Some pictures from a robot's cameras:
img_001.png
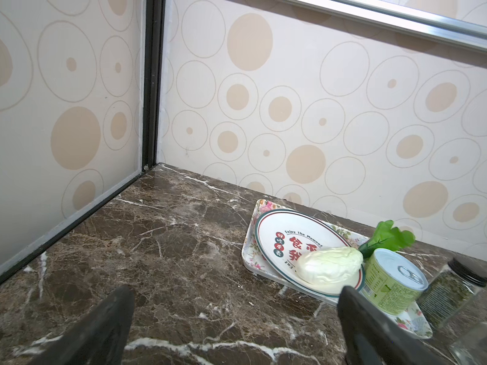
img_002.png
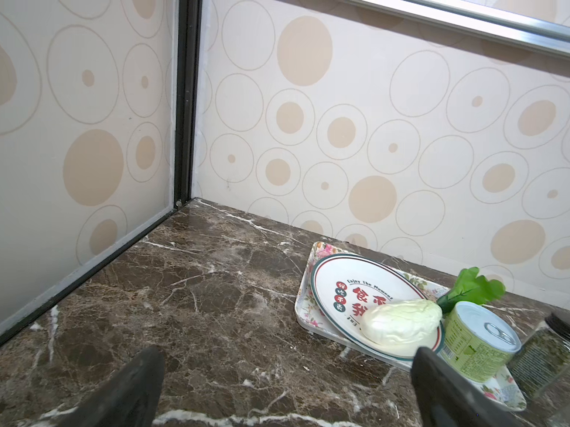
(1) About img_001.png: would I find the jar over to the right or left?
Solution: right
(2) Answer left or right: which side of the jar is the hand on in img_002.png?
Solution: left
